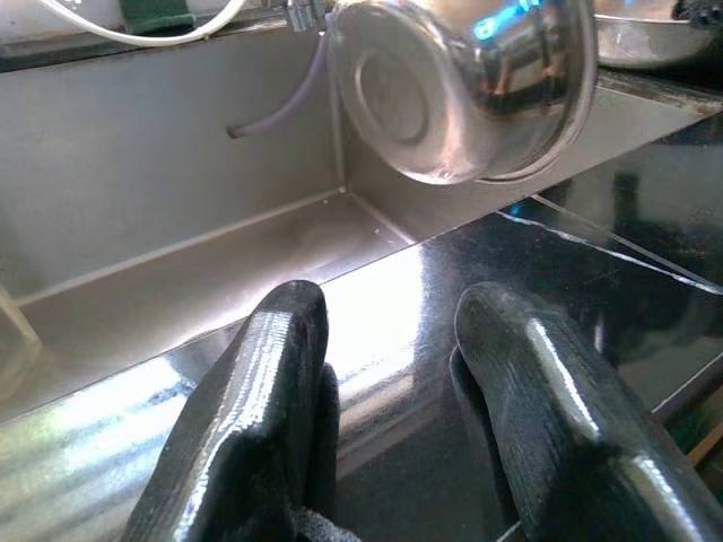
Taking depth into account, pixel <653, 311> and pixel <661, 72> are 232 millimeters apart.
From the camera's viewpoint, the closer of pixel <661, 72> and pixel <512, 477> is pixel <512, 477>.
The additional distance from the camera to pixel <452, 349>, beyond pixel <247, 332>, is 34 millimeters.
